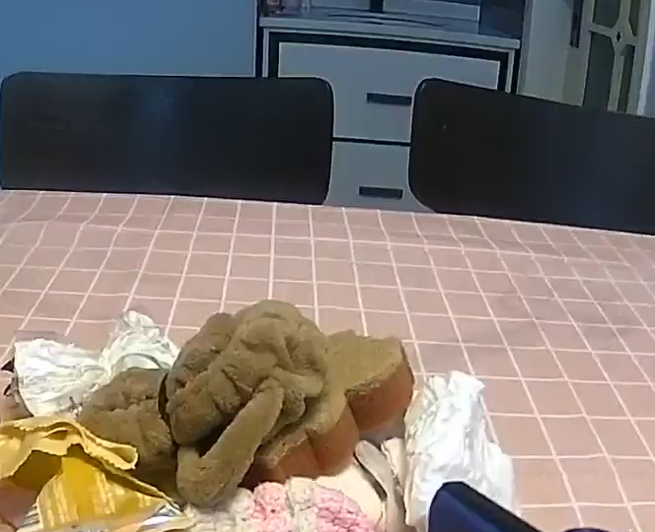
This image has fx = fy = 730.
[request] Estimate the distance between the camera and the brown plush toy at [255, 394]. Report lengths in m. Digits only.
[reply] 0.355
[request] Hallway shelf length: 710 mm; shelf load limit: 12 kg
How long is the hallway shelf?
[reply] The hallway shelf is 710 mm long.
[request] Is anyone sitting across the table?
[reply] No, nobody is.
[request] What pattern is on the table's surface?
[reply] Pink with a white grid
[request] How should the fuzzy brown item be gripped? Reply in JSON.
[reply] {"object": "fuzzy brown item", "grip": "gentle but secure", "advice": "close around a thick part and lift slowly so nearby items aren't dragged along"}
